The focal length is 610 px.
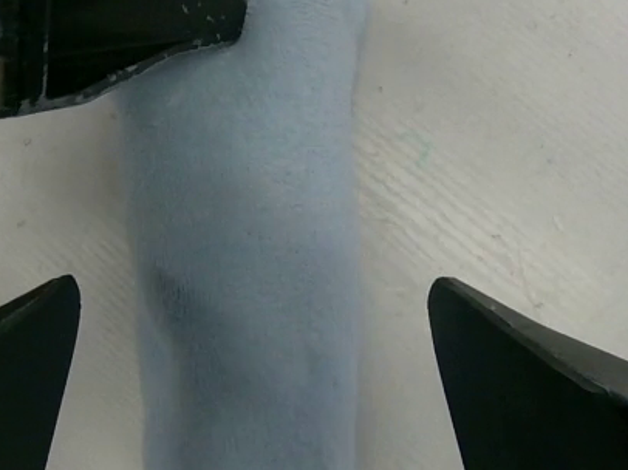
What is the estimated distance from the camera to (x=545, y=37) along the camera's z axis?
23.2cm

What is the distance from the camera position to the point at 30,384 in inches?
4.48

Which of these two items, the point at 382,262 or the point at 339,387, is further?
the point at 382,262

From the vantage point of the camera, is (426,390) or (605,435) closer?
(605,435)

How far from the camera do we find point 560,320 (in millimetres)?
235

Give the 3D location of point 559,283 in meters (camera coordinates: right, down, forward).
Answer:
(0.090, 0.018, 0.234)

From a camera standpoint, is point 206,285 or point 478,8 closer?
point 206,285

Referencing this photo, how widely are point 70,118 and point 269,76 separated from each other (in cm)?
10.0

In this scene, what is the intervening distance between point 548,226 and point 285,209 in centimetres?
11.5

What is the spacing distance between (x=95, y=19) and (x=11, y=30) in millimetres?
33

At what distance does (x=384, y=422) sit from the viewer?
0.765 ft

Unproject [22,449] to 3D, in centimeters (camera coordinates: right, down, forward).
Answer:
(-5.5, 4.1, 11.1)

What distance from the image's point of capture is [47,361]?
0.406 feet

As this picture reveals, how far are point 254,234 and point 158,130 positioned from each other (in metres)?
0.040

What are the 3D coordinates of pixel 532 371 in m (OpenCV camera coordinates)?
(0.034, 0.021, 0.098)

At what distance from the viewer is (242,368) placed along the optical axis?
16.9cm

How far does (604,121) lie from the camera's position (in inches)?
9.20

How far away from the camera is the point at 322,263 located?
17.4 cm

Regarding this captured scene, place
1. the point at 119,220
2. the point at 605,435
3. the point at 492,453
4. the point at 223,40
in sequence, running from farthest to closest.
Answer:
the point at 119,220, the point at 223,40, the point at 492,453, the point at 605,435

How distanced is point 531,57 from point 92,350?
0.656 ft

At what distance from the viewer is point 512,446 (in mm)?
106

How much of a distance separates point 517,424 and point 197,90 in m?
0.114

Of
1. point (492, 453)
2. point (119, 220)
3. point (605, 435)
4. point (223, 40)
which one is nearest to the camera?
point (605, 435)
